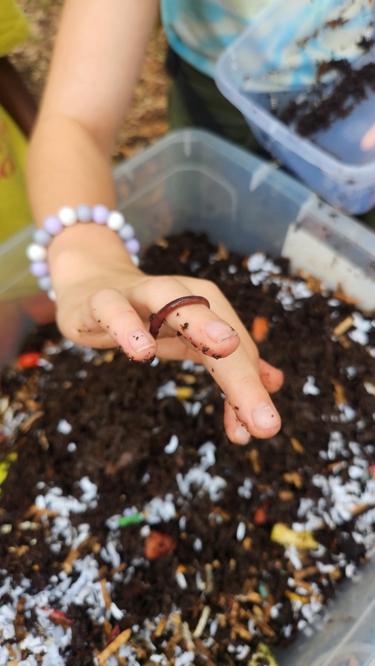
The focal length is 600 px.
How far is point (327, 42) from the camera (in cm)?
40.0
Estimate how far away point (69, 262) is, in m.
0.340
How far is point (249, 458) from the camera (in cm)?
38.1
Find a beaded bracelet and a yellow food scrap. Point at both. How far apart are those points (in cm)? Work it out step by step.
Beaded bracelet: at (70, 221), depth ≈ 36.2 cm
Yellow food scrap: at (293, 537), depth ≈ 36.4 cm
Difference in the image plane ≈ 23.6 cm
Depth difference = 36.4 - 36.2 = 0.2 cm
Total distance = sqrt(difference in the image plane^2 + depth difference^2) = sqrt(23.6^2 + 0.2^2) = 23.6 cm
